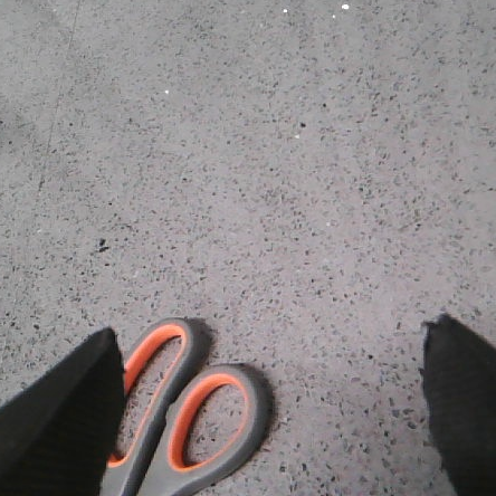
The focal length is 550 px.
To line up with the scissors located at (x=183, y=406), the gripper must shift left.
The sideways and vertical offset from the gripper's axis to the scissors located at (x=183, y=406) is 4.0 cm to the left and 8.9 cm down.
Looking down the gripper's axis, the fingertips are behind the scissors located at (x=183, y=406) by 9.5 cm.
